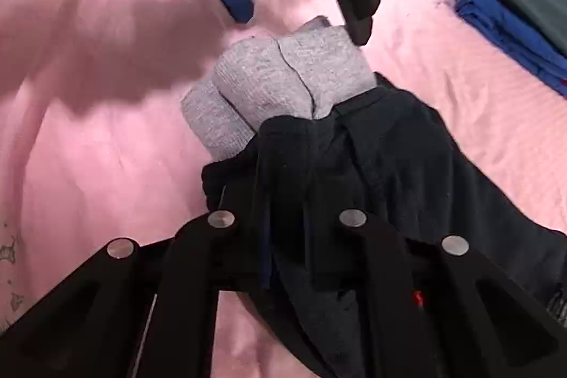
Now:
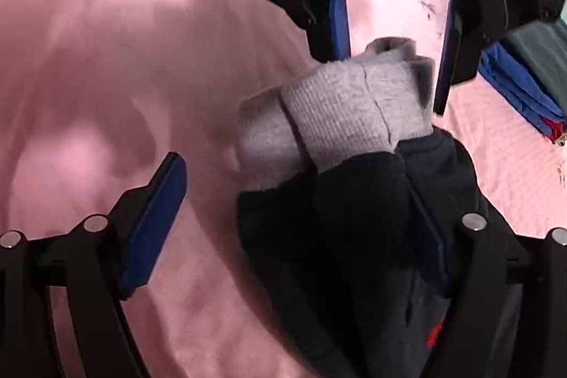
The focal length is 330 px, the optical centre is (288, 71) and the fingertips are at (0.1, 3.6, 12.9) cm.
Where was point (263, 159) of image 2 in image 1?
[215, 135]
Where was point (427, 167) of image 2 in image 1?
[370, 131]
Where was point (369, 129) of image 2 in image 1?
[276, 96]
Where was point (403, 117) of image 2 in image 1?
[331, 80]
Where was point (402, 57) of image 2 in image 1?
[316, 26]
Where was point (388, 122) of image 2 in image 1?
[312, 86]
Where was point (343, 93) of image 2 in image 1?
[247, 67]
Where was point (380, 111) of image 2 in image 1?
[298, 77]
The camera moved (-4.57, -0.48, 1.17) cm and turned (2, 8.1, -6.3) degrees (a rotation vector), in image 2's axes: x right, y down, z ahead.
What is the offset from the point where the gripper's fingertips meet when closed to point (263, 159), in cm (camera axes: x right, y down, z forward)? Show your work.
In image 1: (215, 135)
Lens distortion: small
Without the rotation = (215, 135) rotated by (-2, -8.1, 6.3) degrees = (156, 139)
Disparity in x = 156 - 263 = -107 px
Pixels from centre = 156 - 288 = -132 px
Depth = (focal length * move right - pixels from centre * move ahead) / disparity = (330 * (-4.57) - (-132) * 1.17) / (-107) = (-1508.1 - (-154.44)) / (-107) = -1353.66 / (-107) = 12.7 cm
Right of the camera = (x - centre x) * depth / focal length = (263 - 288) * 12.7 / 330 = -1.0 cm
Down from the camera = (y - centre y) * depth / focal length = (159 - 71) * 12.7 / 330 = 3.4 cm
From the fingertips = (right, down, depth) - fingertips = (-1.0, 3.4, 12.7) - (0.1, 3.6, 12.9) = (-1.1, -0.2, -0.2) cm
If I closed now, would that point be between the fingertips? yes
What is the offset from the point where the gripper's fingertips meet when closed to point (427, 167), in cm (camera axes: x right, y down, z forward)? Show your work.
In image 1: (370, 131)
Lens distortion: too large to triangulate
Depth by eye ≈ 13.4 cm
Right of the camera ≈ 6.2 cm
Down from the camera ≈ 4.3 cm
From the fingertips = (right, down, depth) - fingertips = (6.2, 4.3, 13.4) - (0.1, 3.6, 12.9) = (6.1, 0.7, 0.5) cm
If I closed now, would that point be between the fingertips? no
